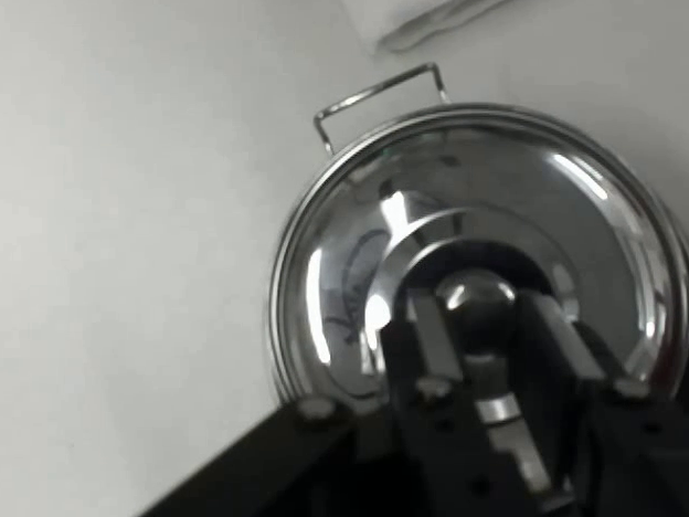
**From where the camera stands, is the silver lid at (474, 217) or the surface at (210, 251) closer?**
The silver lid at (474, 217)

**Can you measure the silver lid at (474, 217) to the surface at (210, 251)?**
About 84 millimetres

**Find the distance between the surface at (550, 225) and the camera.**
About 190 millimetres

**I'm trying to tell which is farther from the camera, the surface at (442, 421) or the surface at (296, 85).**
The surface at (296, 85)

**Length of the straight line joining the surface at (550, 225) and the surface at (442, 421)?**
About 84 millimetres

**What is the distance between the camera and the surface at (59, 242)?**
About 244 millimetres

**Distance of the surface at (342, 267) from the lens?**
About 196 millimetres

